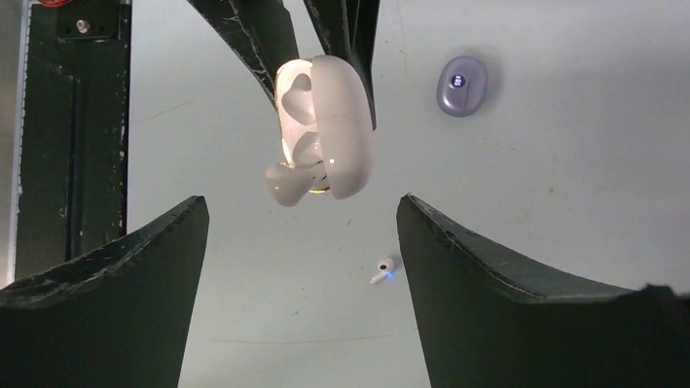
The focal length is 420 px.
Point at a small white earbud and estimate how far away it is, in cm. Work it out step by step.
Location: (384, 265)
Edge pixels: (370, 282), (392, 260)
Size in pixels = sqrt((392 - 370)^2 + (282 - 260)^2) = 31 px
Physical size: about 3.2 cm
Distance = focal length * physical size / size in pixels = 420 * 3.2 / 31 = 43.4 cm
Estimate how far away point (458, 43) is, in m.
0.45
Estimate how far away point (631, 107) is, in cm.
43.7
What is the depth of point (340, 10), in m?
0.15
